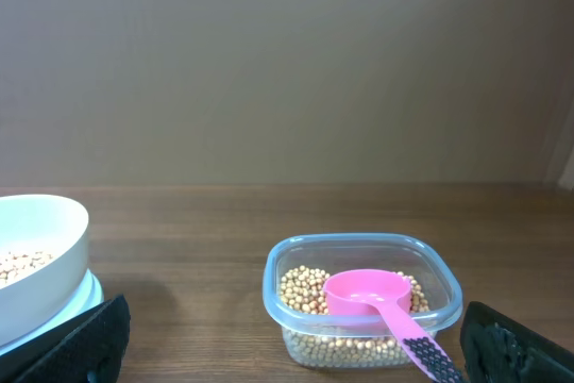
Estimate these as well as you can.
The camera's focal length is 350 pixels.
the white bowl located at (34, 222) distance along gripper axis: 23.0 centimeters
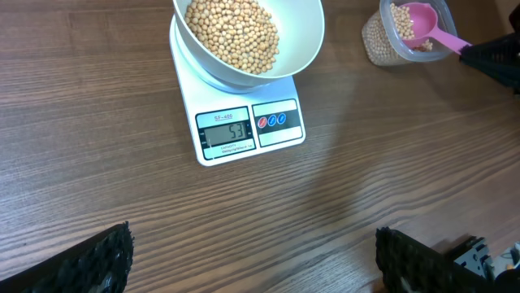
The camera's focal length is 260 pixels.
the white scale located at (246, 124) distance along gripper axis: 23.6 centimeters
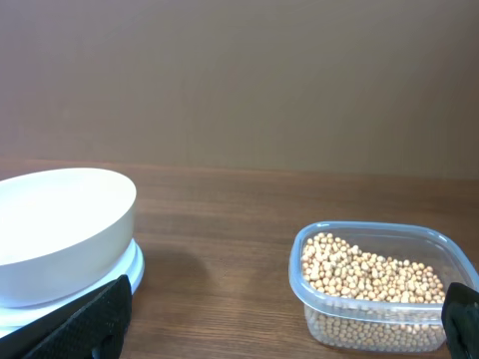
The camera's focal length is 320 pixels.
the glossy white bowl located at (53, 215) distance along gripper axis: 23.7 centimeters
